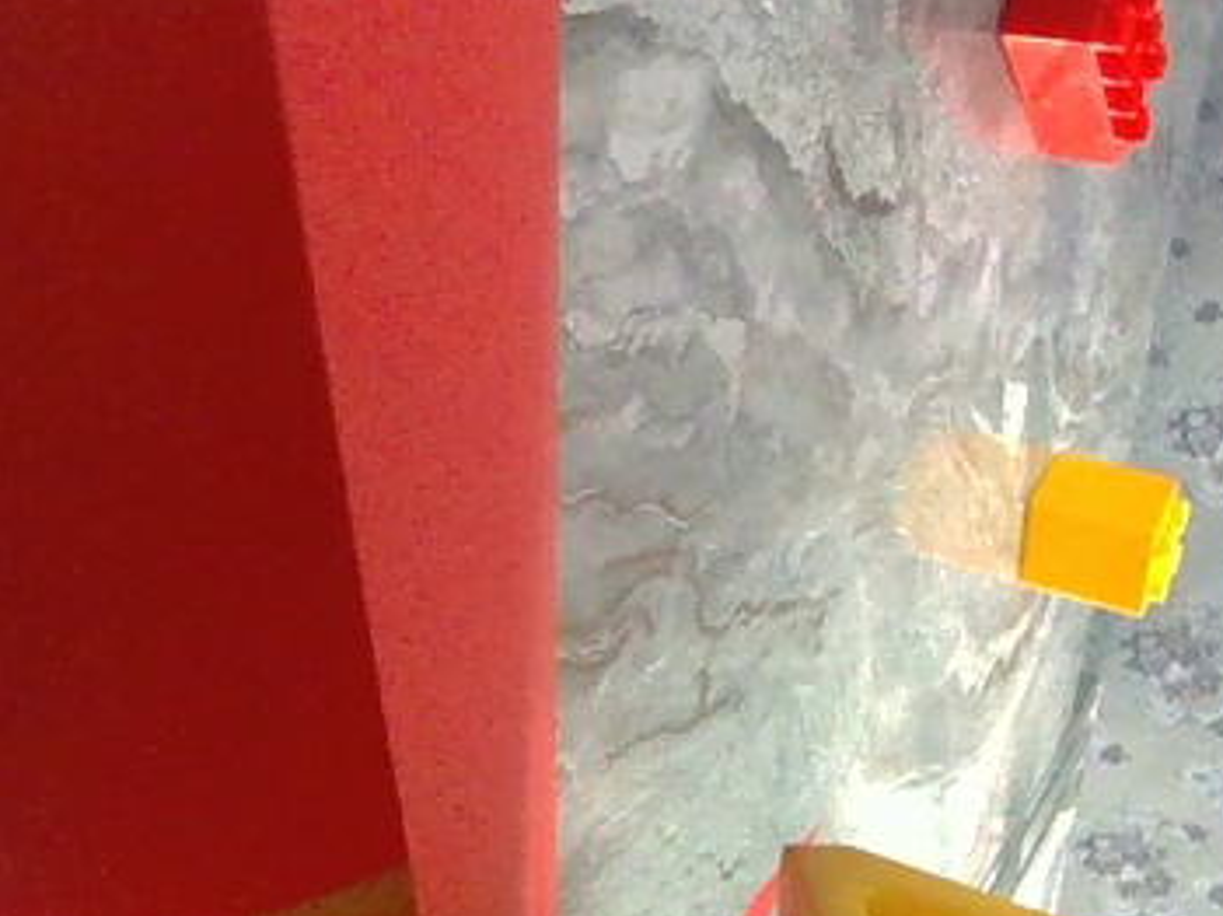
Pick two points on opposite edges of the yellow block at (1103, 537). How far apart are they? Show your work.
True span ≈ 4.2 cm
Edge pixels: (1089, 598), (1120, 465)
Apparent span = √((1120 - 1089)² + (598 - 465)²) = 137 px
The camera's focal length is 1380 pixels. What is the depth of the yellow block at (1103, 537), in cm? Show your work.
Distance from the camera = focal length · true span / apparent span = 1380 · 4.2 / 137 = 42.3 cm
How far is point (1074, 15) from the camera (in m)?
0.28
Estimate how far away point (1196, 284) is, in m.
0.63
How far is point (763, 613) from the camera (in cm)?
23.8
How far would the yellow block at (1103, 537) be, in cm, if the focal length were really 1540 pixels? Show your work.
Distance from the camera = focal length · true span / apparent span = 1540 · 4.2 / 137 = 47.2 cm
